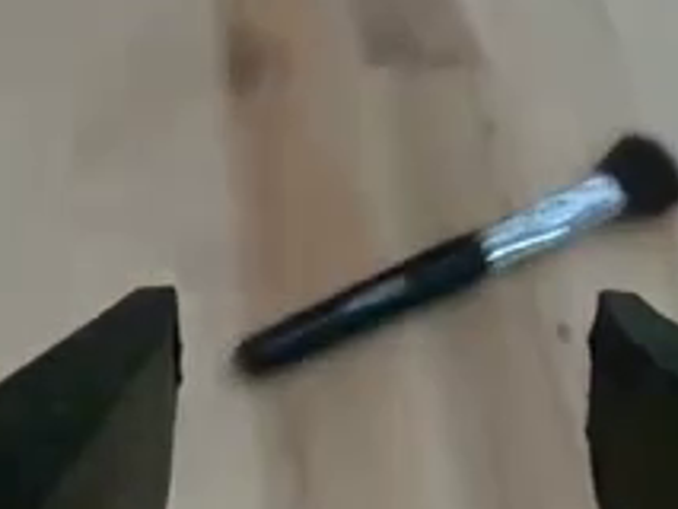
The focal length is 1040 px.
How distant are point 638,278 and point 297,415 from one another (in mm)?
104

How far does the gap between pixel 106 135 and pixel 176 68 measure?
0.033 metres

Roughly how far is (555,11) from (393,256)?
119mm

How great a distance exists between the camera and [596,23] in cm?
34.3

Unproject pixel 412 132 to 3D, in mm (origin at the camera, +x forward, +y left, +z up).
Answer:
(304, -21, 36)

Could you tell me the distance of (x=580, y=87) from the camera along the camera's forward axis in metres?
0.325

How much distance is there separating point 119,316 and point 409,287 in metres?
0.173

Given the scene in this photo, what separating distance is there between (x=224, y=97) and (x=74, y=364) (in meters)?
0.223

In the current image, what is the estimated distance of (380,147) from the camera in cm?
29.9

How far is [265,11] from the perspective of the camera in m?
0.323

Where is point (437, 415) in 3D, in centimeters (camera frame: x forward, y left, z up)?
(25.6, -2.3, -3.8)

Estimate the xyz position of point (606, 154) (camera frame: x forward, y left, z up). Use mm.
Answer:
(305, -77, 30)

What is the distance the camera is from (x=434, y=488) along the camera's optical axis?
0.246 metres

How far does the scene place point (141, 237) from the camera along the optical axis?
26.9 centimetres

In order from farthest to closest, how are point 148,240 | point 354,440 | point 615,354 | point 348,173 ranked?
point 348,173 > point 148,240 > point 354,440 > point 615,354

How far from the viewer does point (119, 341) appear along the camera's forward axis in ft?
0.294

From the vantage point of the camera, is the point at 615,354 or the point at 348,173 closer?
the point at 615,354

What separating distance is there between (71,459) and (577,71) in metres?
0.284

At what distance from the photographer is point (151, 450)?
0.301 ft

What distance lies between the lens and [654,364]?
0.088m

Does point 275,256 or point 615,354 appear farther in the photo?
point 275,256

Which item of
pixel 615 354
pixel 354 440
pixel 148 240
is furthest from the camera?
pixel 148 240

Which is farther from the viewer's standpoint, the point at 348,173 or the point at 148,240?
the point at 348,173
